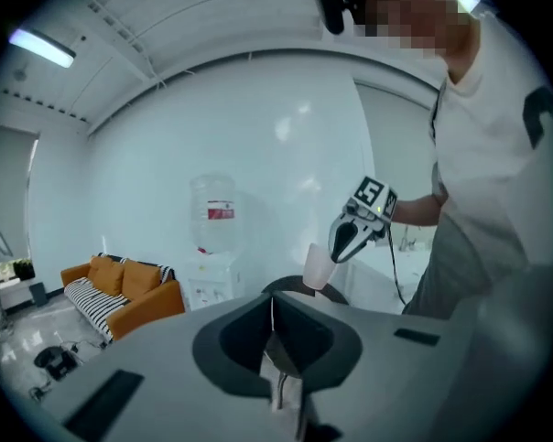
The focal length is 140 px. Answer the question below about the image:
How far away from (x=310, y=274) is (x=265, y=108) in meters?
1.232

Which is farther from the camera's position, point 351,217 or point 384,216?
point 351,217

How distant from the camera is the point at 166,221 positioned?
1.016 meters

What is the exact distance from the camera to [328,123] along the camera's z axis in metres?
0.922

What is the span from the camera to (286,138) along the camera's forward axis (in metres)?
0.944

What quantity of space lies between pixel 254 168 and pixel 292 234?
54.9 cm

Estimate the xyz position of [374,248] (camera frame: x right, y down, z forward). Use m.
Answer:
(0.765, 0.212, 0.950)

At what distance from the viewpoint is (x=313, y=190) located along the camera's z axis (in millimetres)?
950

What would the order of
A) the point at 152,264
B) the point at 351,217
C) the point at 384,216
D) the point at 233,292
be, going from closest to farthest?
the point at 384,216, the point at 351,217, the point at 233,292, the point at 152,264

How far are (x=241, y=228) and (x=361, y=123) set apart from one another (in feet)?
4.227

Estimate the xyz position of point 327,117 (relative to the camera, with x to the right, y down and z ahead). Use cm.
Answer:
(40.9, -82.3, 92.0)

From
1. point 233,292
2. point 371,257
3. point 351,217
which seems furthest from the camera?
point 371,257

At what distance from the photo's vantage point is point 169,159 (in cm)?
100.1

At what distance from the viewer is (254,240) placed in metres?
0.981

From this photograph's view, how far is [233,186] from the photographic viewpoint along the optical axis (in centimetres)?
80.3

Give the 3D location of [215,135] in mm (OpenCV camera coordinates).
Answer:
(-493, -703, 972)

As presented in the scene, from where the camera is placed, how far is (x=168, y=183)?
100.7cm

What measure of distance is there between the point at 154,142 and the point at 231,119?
87.1cm

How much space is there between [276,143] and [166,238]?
1230 mm

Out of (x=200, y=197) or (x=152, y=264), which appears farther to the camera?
(x=152, y=264)

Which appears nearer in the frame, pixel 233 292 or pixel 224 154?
pixel 233 292

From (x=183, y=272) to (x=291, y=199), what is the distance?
1.096 m

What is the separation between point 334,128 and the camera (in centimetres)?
92.2
